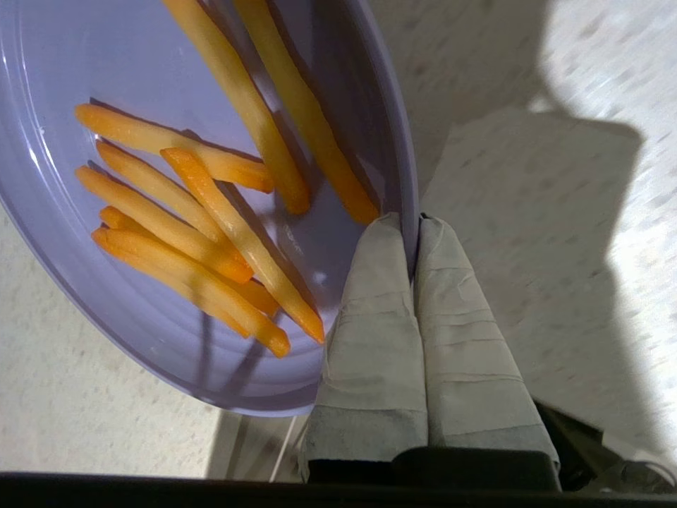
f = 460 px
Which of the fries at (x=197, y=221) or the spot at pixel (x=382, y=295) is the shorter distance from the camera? spot at pixel (x=382, y=295)
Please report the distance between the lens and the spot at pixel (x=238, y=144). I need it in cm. 16.2
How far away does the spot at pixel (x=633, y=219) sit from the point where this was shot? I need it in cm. 14.1
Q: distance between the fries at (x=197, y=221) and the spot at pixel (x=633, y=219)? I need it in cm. 15.5
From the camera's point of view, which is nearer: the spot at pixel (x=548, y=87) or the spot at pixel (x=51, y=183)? spot at pixel (x=548, y=87)
